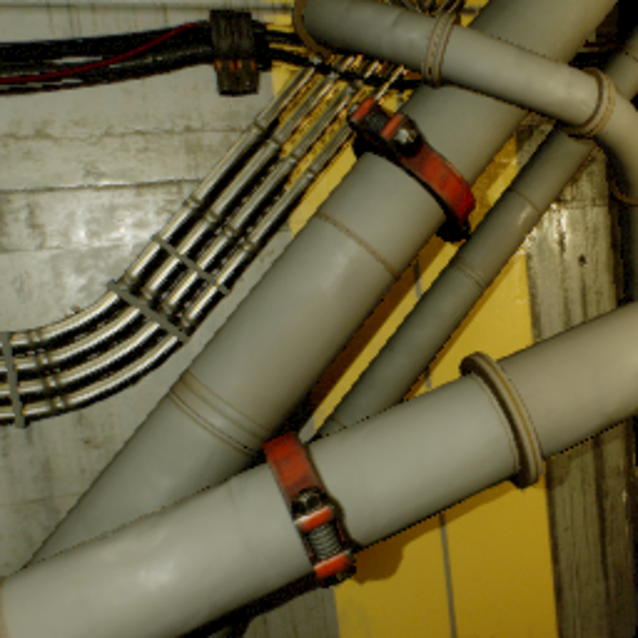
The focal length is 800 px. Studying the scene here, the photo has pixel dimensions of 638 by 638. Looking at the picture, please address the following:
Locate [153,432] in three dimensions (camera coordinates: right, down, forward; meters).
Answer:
(-0.67, 0.49, 3.63)

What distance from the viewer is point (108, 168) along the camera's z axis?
164 inches

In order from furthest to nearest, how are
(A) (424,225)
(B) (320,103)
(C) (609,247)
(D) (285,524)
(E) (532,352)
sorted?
(C) (609,247)
(B) (320,103)
(A) (424,225)
(E) (532,352)
(D) (285,524)

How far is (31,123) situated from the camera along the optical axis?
162 inches

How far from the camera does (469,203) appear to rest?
3.71m

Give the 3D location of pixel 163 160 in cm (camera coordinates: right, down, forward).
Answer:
(-72, -77, 421)

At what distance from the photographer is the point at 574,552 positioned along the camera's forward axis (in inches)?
182

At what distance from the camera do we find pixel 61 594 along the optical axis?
3090mm

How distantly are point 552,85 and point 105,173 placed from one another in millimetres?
2170

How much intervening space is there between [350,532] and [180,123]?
222cm

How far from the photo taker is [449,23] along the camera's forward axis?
11.4 ft

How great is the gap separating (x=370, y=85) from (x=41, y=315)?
1.97 metres

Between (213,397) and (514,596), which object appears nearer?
(213,397)

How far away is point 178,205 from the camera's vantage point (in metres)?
4.22

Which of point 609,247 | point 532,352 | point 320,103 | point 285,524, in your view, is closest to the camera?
point 285,524

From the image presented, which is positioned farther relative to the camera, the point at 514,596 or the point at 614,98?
the point at 514,596

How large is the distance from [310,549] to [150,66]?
244 cm

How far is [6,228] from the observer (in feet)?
13.6

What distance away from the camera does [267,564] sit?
3133 millimetres

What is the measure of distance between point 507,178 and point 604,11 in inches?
40.3

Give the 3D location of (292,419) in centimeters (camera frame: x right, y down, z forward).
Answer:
(-11, 54, 435)

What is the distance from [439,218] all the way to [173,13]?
1.66 metres
